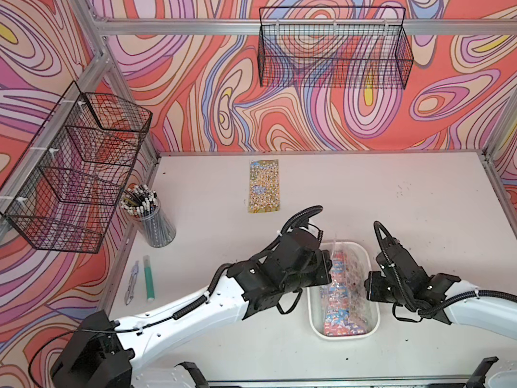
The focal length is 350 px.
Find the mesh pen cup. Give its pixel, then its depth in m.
(159, 235), 0.960 m
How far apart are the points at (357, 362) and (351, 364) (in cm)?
1.5
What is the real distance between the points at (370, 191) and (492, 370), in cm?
58.7
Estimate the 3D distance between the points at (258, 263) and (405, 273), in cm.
28.1
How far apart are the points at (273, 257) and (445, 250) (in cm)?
59.2
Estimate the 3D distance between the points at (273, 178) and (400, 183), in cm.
41.6
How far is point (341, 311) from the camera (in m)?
0.844
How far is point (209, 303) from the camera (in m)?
0.511
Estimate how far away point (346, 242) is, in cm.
93.1
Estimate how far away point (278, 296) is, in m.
0.593
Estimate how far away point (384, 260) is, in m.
0.675
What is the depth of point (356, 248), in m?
0.933
